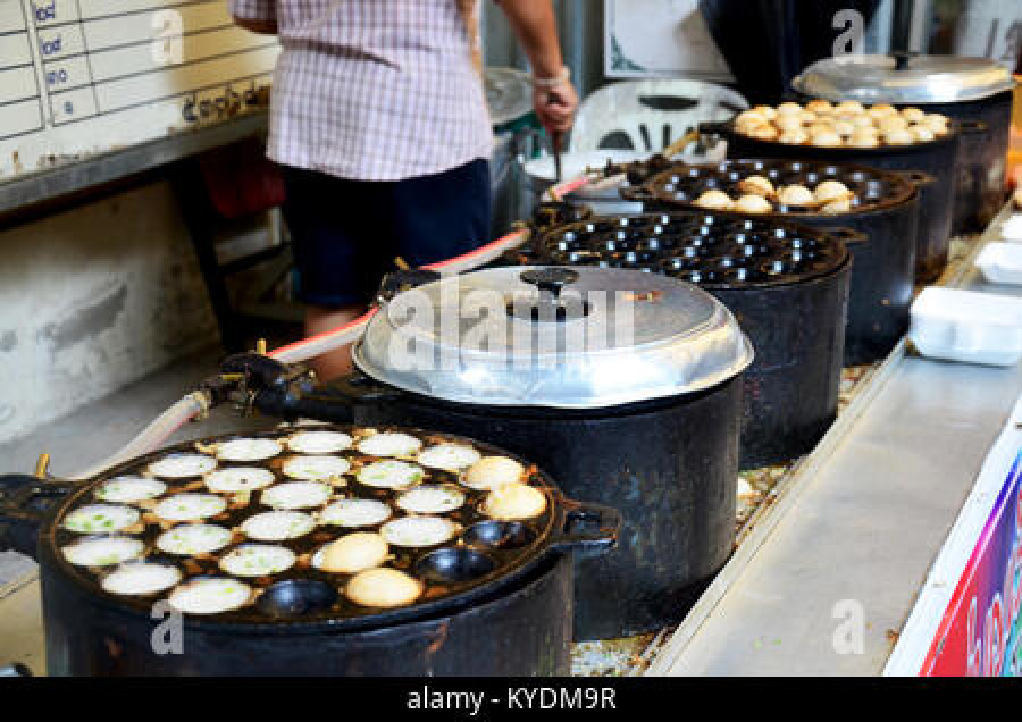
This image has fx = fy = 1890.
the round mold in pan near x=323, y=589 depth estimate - 1.31m
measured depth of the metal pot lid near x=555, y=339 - 1.57m
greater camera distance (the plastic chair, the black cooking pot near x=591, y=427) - the plastic chair
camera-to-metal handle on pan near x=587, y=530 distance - 1.39m
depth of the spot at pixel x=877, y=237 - 2.14m
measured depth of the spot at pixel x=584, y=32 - 5.21m
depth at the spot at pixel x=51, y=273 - 4.08m
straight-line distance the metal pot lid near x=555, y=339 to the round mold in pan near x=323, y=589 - 0.36m
